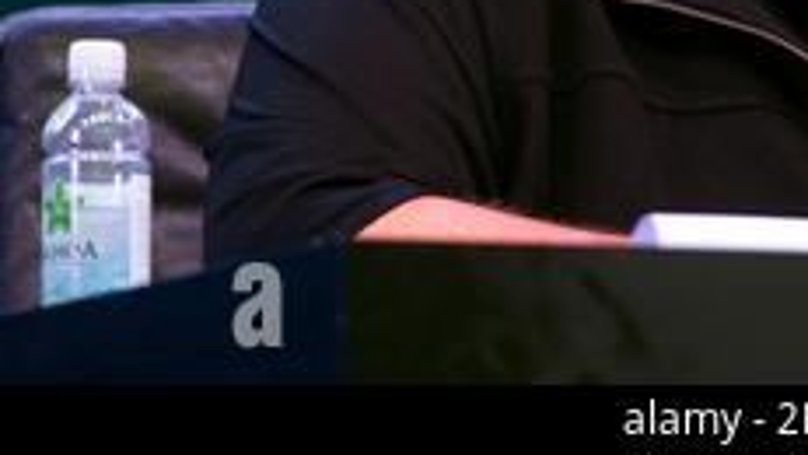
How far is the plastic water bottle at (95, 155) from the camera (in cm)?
543.9
